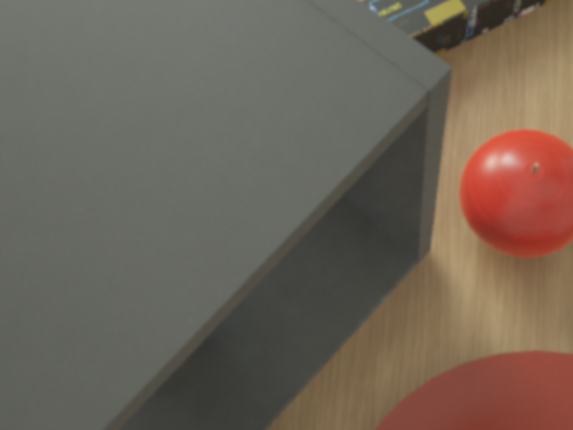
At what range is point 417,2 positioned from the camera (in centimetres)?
51.7

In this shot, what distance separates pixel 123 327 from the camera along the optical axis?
264 mm

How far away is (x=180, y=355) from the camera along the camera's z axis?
0.263 metres

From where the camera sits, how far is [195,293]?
264 millimetres

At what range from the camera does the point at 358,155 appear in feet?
0.890

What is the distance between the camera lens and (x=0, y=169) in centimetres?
29.0

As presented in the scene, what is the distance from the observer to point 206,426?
1.569 ft

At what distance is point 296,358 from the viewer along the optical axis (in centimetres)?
48.3
